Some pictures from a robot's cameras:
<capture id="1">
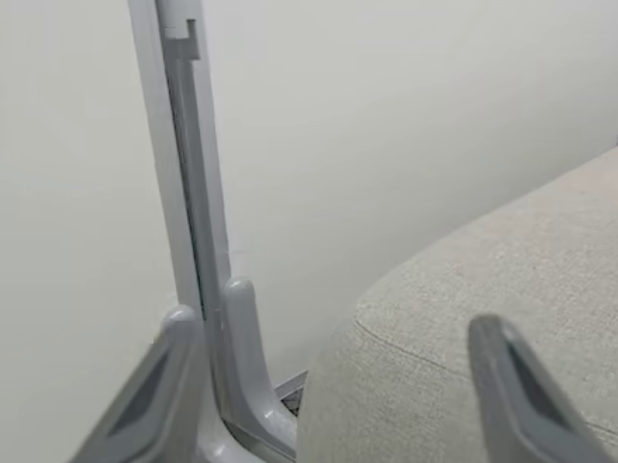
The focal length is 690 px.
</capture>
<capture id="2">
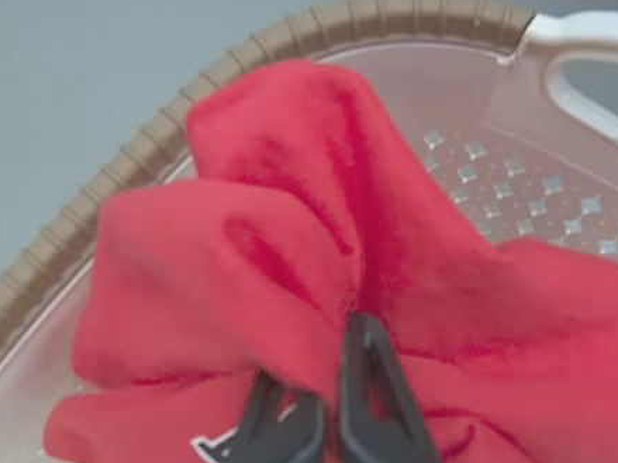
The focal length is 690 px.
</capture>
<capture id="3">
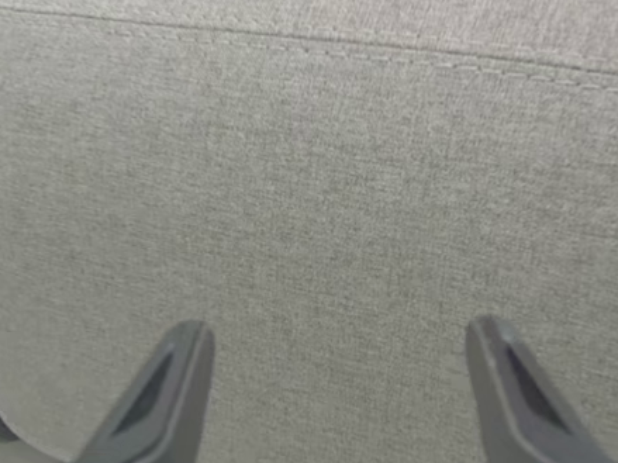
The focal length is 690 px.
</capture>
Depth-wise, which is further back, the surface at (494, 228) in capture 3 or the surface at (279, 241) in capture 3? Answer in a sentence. Comparing the surface at (279, 241) in capture 3 and the surface at (494, 228) in capture 3, the more distant object is the surface at (279, 241) in capture 3.
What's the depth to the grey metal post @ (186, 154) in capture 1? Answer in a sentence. The estimated depth of the grey metal post @ (186, 154) in capture 1 from the camera is 666 millimeters.
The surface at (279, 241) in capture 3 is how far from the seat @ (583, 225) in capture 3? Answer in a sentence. The real-world distance between the seat @ (583, 225) in capture 3 and the surface at (279, 241) in capture 3 is approximately 93 millimeters.
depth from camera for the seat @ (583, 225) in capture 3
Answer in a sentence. The seat @ (583, 225) in capture 3 lies at roughly 183 millimeters from the camera.
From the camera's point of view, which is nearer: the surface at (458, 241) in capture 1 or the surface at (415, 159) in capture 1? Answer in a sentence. Looking at the surface at (458, 241) in capture 1 and the surface at (415, 159) in capture 1, what sits nearer the lens is the surface at (458, 241) in capture 1.
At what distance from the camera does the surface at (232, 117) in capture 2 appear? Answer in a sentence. The surface at (232, 117) in capture 2 lies at roughly 103 millimeters from the camera.
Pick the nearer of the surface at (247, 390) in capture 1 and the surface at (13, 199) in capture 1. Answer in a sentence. Of the surface at (247, 390) in capture 1 and the surface at (13, 199) in capture 1, nearest the camera position is the surface at (13, 199) in capture 1.
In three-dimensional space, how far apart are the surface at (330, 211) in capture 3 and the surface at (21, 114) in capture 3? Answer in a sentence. Between the surface at (330, 211) in capture 3 and the surface at (21, 114) in capture 3, the distance is 125 millimeters.
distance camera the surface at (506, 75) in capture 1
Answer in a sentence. The distance from the camera to the surface at (506, 75) in capture 1 is 1037 millimeters.
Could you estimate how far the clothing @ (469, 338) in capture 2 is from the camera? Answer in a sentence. The clothing @ (469, 338) in capture 2 has a depth from the camera of 100 millimeters.
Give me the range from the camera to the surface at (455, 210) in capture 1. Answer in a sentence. From where the picture was taken, the surface at (455, 210) in capture 1 is about 1024 millimeters away.
